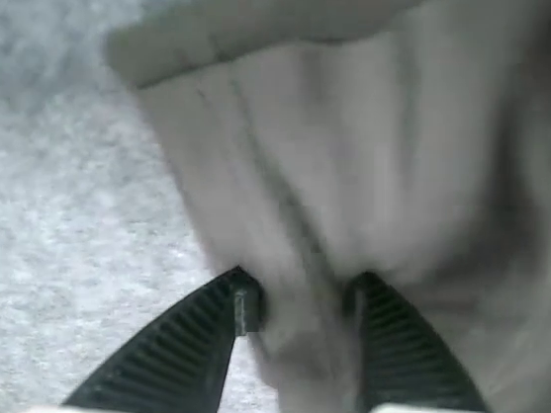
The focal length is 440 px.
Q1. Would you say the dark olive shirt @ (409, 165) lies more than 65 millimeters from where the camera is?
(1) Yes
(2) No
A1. 1

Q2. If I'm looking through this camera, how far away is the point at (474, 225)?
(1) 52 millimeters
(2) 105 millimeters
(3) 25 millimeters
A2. 2

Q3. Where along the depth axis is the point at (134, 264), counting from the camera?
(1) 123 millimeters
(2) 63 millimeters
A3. 1

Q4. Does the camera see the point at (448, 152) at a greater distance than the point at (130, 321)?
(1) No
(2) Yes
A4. 1

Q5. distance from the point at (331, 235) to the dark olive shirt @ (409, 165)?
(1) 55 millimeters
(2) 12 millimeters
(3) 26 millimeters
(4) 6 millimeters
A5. 3

